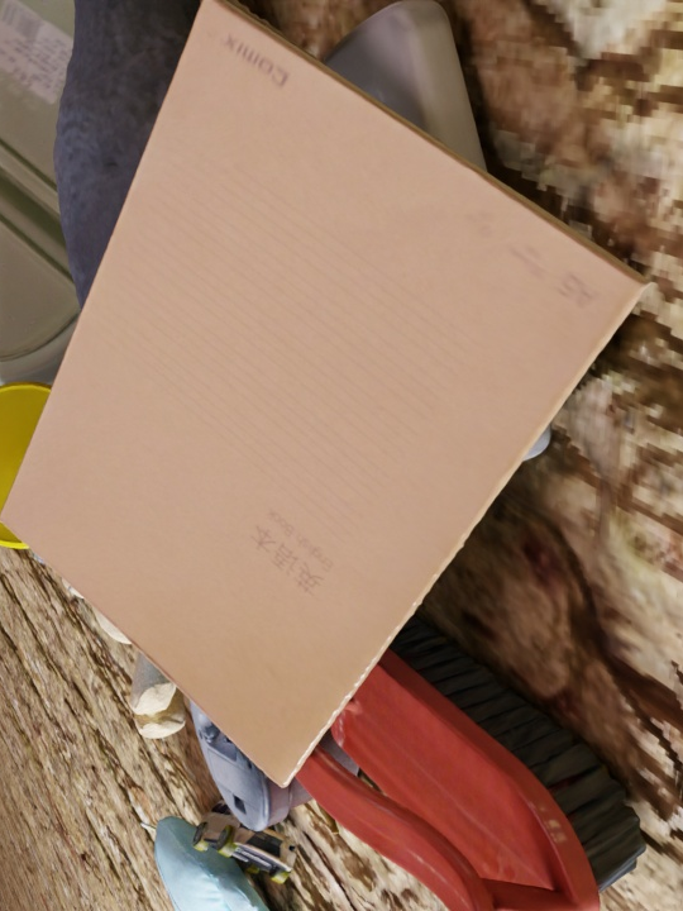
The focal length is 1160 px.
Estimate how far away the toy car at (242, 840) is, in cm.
66.4
